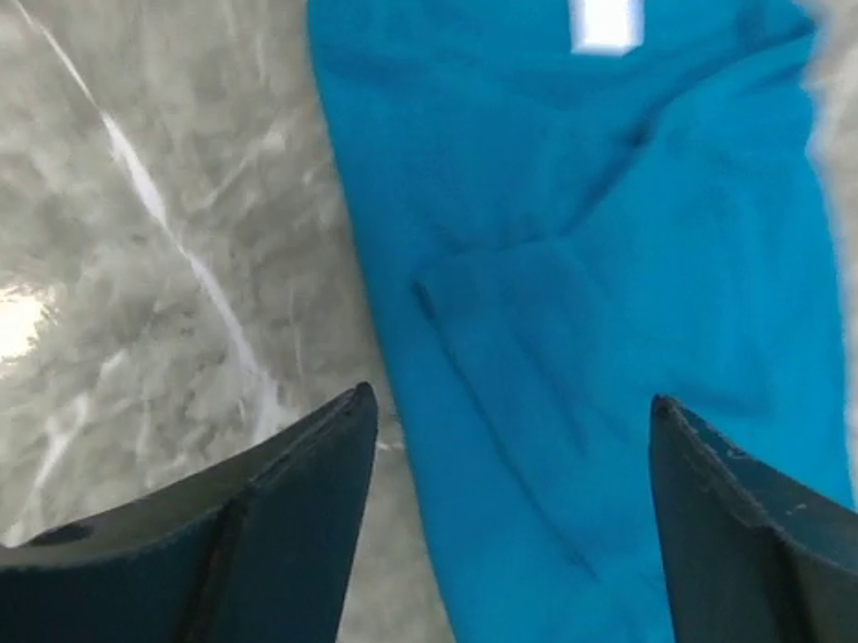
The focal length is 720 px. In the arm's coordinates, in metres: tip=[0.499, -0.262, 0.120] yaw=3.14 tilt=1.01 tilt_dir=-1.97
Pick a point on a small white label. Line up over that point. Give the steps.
Small white label: at (604, 4)
Where the gripper would land: (361, 378)
Offset right in the image: about 0.088 m
Offset up in the image: about 0.141 m
Image right, in the arm's axes = (cos(yaw), sin(yaw)) = (cos(3.14), sin(3.14)) = (-1.000, 0.002)
Image up, in the arm's axes = (-sin(yaw), cos(yaw)) = (-0.002, -1.000)
Move = offset right * image right + offset up * image up = 0.088 * (-1.000, 0.002) + 0.141 * (-0.002, -1.000) = (-0.088, -0.141) m
Target = tip + move = (0.499, -0.262) + (-0.088, -0.141) = (0.411, -0.403) m
Distance to move = sqrt((-0.088)^2 + (-0.141)^2) = 0.166 m
Lined up before moving (within 0.02 m)? 0.166 >= 0.02, so no
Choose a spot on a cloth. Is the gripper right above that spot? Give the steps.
Cloth: at (591, 234)
Where the gripper would land: (361, 378)
Offset right in the image: about 0.082 m
Offset up in the image: about 0.052 m
Image right, in the arm's axes = (cos(yaw), sin(yaw)) = (cos(3.14), sin(3.14)) = (-1.000, 0.002)
Image up, in the arm's axes = (-sin(yaw), cos(yaw)) = (-0.002, -1.000)
Move = offset right * image right + offset up * image up = 0.082 * (-1.000, 0.002) + 0.052 * (-0.002, -1.000) = (-0.082, -0.052) m
Target = tip + move = (0.499, -0.262) + (-0.082, -0.052) = (0.417, -0.314) m
Distance to move = sqrt((-0.082)^2 + (-0.052)^2) = 0.097 m
Lined up (within 0.02 m)? 0.097 >= 0.02, so no
